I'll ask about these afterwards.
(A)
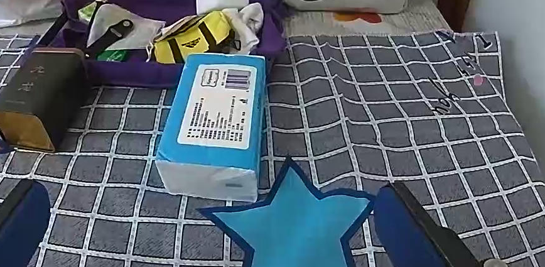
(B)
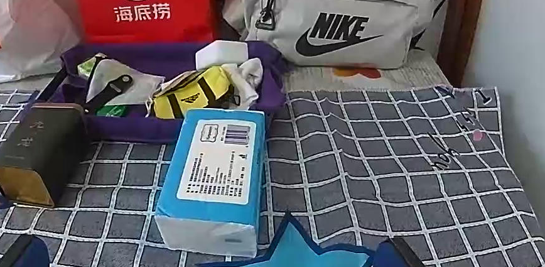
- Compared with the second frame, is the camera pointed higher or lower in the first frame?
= lower
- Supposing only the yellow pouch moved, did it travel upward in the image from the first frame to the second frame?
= no
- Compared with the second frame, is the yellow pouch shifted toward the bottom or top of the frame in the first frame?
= top
